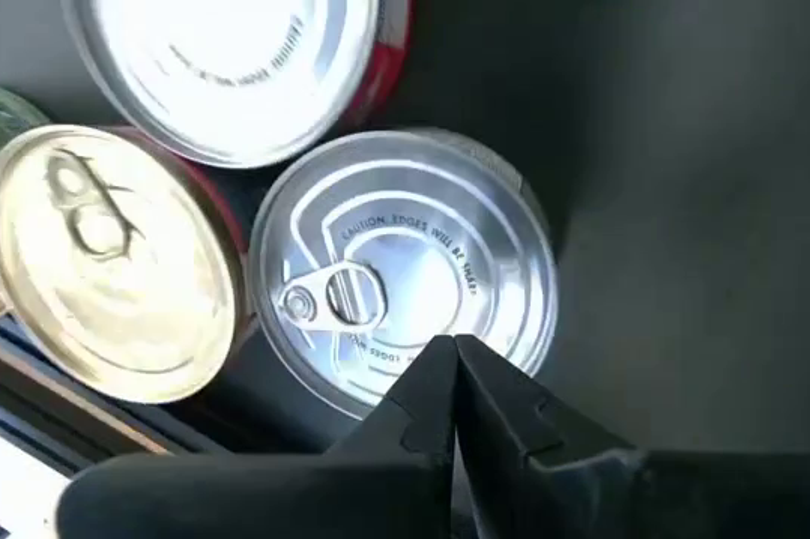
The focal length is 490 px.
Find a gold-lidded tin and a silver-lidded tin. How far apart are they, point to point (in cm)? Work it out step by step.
Gold-lidded tin: pixel (117, 246), depth ≈ 13.8 cm
Silver-lidded tin: pixel (235, 75), depth ≈ 11.5 cm
Offset across the image ≈ 5.7 cm
Depth offset = 13.8 − 11.5 = 2.3 cm
Distance = √(offset across the image² + depth offset²) = √(5.7² + 2.3²) = 6.1 cm
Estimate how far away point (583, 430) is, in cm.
6.4
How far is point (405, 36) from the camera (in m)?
0.133
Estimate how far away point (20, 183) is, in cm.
13.6
